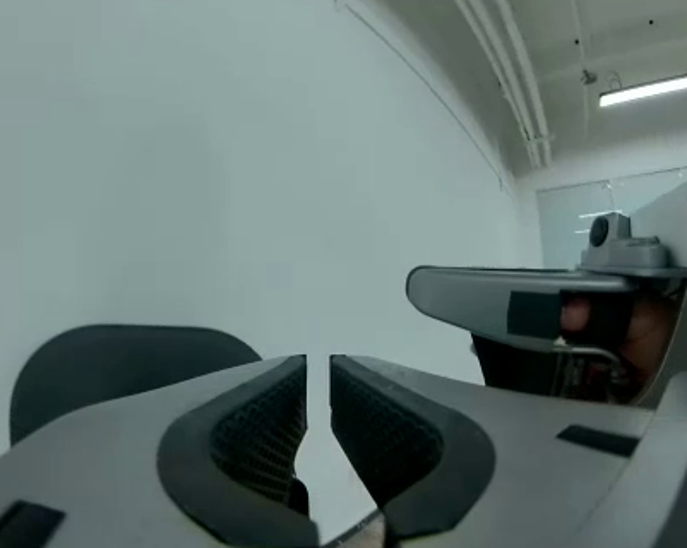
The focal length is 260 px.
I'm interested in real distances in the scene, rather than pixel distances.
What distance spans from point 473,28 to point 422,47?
1.493ft

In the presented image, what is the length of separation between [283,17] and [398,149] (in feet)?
2.049

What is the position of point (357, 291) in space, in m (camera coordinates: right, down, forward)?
(0.040, 0.053, 0.766)

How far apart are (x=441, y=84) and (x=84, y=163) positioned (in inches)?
74.05

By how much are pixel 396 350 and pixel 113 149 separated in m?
0.985

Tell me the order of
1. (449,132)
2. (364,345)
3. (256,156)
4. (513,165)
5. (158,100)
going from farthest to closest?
(513,165) > (449,132) > (364,345) > (256,156) > (158,100)

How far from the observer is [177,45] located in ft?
1.131

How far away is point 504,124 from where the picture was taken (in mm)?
3025

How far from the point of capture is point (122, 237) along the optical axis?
339 millimetres

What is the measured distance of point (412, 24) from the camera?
1.163 meters

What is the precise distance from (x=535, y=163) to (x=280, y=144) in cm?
425.6

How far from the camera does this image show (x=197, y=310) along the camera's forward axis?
444 mm

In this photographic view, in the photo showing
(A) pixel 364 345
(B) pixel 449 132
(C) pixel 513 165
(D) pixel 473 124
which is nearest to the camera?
(A) pixel 364 345

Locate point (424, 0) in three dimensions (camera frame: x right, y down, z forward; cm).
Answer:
(71.5, -213.8, 135.5)

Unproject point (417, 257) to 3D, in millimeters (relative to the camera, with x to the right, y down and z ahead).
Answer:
(299, -62, 1038)

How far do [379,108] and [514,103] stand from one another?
2.191 m

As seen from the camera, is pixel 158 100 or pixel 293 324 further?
pixel 293 324

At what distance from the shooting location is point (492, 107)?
8.825 feet

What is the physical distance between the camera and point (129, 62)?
0.947 ft

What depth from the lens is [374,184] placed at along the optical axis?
82.2 centimetres

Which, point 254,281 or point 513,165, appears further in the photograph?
point 513,165

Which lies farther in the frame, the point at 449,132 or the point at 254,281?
the point at 449,132

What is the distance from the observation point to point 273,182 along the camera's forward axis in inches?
21.53
